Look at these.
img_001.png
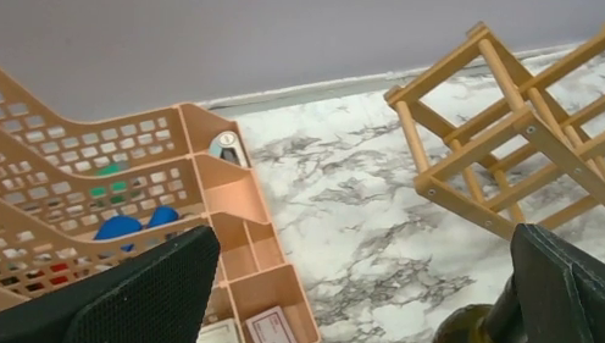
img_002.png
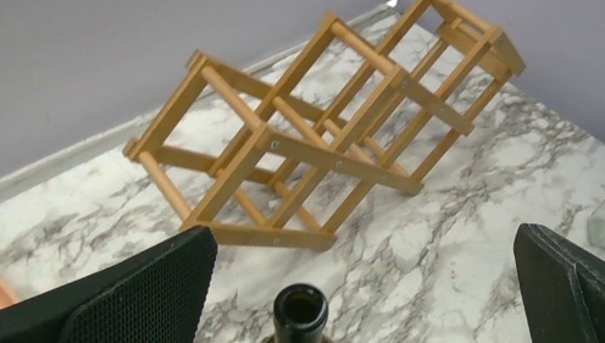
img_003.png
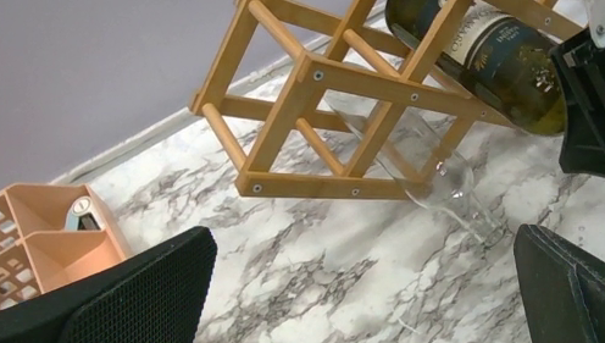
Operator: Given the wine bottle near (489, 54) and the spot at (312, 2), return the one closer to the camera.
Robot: wine bottle near (489, 54)
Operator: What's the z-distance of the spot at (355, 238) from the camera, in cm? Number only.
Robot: 55.5
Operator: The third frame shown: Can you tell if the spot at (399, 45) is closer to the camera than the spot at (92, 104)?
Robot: Yes.
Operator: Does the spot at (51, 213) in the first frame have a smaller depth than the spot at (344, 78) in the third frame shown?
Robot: No.
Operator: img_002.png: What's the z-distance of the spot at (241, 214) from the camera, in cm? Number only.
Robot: 69.1
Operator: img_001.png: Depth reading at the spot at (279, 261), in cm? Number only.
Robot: 58.9
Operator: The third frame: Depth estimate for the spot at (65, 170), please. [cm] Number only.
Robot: 73.7
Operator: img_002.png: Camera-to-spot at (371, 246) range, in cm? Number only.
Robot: 65.8
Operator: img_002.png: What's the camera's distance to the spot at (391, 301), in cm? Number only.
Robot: 60.9
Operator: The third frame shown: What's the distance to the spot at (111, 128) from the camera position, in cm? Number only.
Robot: 73.1
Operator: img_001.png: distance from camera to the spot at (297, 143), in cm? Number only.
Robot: 71.9
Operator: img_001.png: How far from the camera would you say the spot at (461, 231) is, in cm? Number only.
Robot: 62.3
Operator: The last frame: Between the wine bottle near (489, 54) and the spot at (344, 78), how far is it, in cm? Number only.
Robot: 12.3
